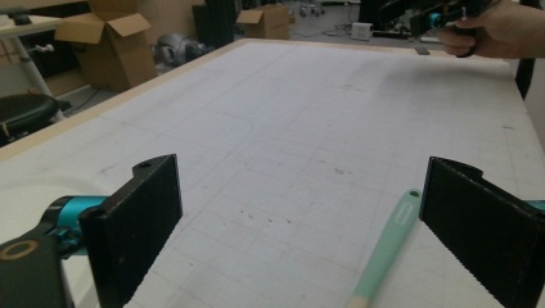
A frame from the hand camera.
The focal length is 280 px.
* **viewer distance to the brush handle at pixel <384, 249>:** 18.6 centimeters.
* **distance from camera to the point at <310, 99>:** 38.4 centimeters.
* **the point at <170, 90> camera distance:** 44.7 centimeters.
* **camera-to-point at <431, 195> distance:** 9.1 centimeters.
